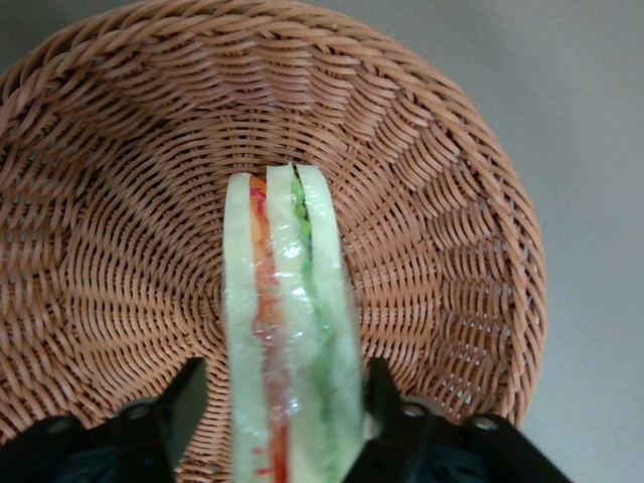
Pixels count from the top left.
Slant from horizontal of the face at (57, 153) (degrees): 56
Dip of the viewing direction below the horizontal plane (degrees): 81
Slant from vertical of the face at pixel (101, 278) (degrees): 84
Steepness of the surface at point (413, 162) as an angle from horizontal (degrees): 61
